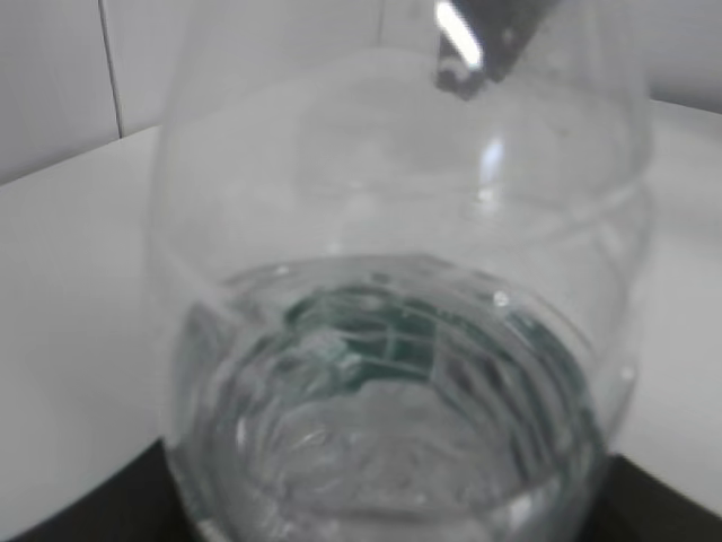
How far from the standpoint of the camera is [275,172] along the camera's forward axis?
33.1cm

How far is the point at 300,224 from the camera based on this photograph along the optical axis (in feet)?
0.984

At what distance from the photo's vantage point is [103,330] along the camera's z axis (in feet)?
0.766

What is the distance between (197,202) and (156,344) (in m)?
0.105

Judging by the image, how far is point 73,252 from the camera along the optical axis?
0.277 m

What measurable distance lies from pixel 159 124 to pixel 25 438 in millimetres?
282

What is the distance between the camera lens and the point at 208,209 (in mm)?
303

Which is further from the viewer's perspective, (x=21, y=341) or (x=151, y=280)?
(x=151, y=280)

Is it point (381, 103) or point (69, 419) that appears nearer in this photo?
point (69, 419)

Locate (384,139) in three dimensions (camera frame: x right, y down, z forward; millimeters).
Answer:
(15, -75, 369)

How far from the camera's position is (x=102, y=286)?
0.842ft

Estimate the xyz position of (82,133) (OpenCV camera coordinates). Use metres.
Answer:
(-0.183, -0.078, 0.368)

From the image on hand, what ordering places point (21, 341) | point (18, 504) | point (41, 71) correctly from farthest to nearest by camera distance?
point (41, 71), point (21, 341), point (18, 504)

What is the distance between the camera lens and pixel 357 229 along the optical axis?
0.302 m

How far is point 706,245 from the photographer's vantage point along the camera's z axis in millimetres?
337

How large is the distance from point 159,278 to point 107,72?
0.185 metres

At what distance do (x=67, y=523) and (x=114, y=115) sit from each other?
1.216ft
